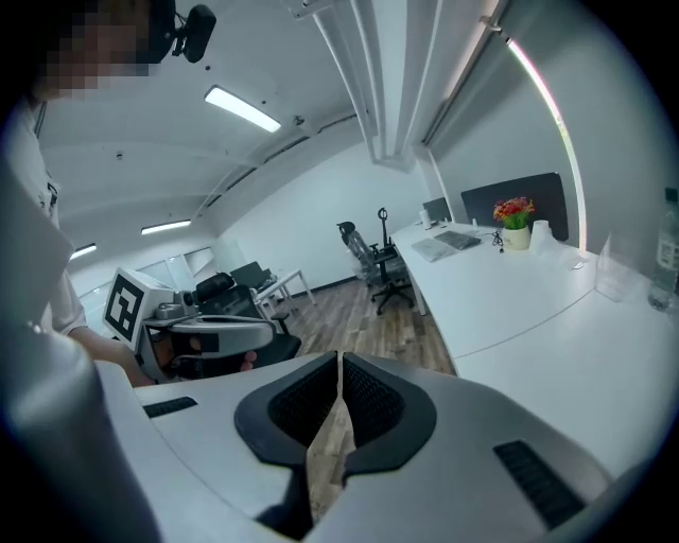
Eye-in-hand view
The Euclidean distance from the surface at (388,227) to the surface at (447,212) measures 1.59 meters.
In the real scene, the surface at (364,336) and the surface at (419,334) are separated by 0.55 meters, point to point.
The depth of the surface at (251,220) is 3.48 meters.
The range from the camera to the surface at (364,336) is 1.58 meters.
